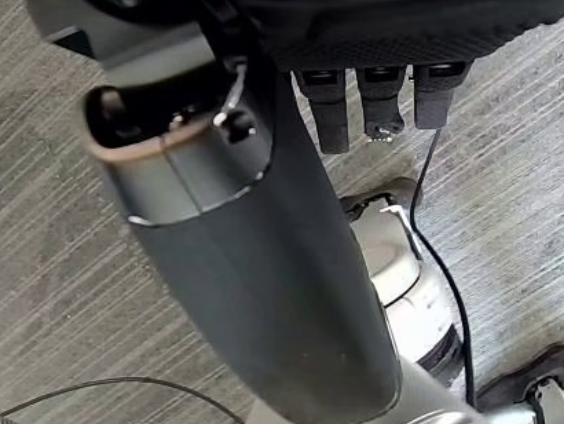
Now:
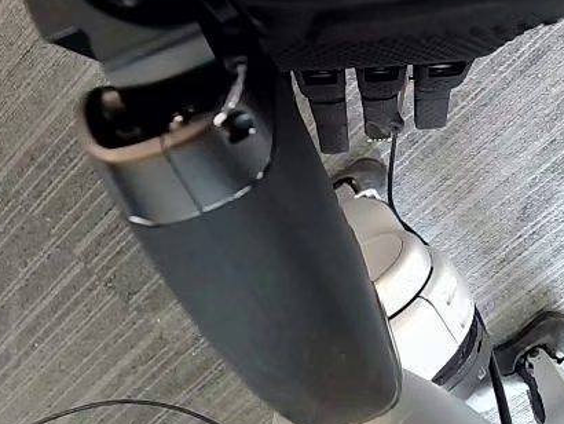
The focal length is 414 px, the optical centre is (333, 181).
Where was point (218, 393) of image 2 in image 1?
[233, 384]
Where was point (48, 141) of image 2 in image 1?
hidden
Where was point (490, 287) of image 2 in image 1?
[509, 314]
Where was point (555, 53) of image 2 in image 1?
out of view
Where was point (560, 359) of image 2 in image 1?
out of view
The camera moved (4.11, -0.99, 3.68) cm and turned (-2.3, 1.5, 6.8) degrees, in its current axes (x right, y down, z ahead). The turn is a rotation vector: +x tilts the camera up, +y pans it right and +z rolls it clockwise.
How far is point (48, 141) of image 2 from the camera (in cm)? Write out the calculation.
Same point in image 1: hidden, so can't triangulate
Depth by eye ≈ 61.5 cm
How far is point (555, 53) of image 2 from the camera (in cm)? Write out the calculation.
Same point in image 1: out of view, so can't triangulate
Depth by eye ≈ 54.4 cm
